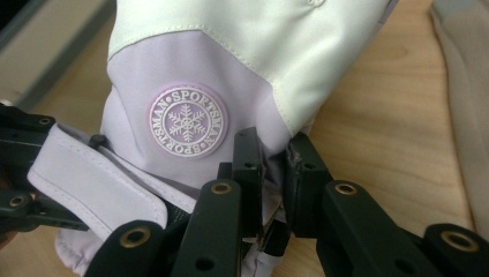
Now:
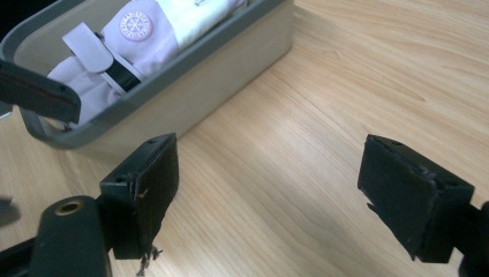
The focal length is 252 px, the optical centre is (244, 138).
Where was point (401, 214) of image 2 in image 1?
on the gripper
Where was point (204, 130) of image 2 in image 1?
hidden
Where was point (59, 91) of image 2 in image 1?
moved
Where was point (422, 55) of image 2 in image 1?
out of view
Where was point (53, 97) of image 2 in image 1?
moved
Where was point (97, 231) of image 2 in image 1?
on the gripper
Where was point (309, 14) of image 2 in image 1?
out of view
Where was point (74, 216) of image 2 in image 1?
on the gripper
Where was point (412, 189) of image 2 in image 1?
on the gripper
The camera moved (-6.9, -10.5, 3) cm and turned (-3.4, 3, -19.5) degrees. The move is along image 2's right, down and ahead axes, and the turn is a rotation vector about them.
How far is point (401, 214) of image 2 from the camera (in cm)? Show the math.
In image 1: it moves with the camera, so can't triangulate
Depth by eye ≈ 7.6 cm
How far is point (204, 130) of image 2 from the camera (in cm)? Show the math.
In image 1: hidden, so can't triangulate
Depth by eye ≈ 26.1 cm
